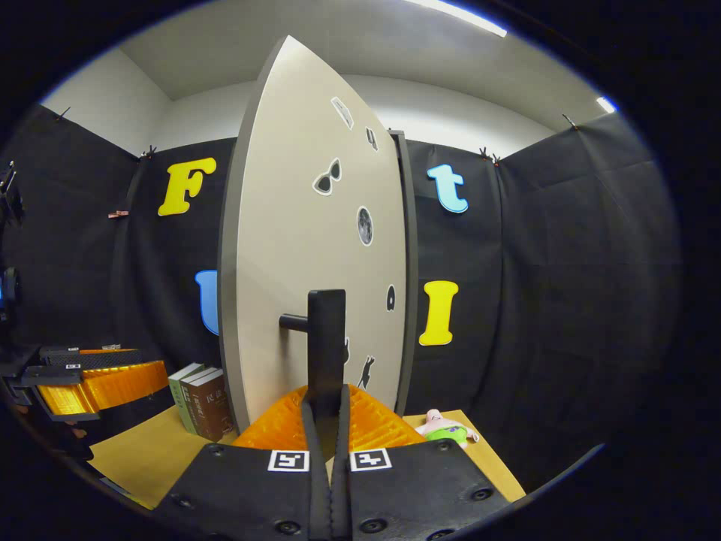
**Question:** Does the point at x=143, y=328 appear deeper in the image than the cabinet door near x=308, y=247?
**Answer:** yes

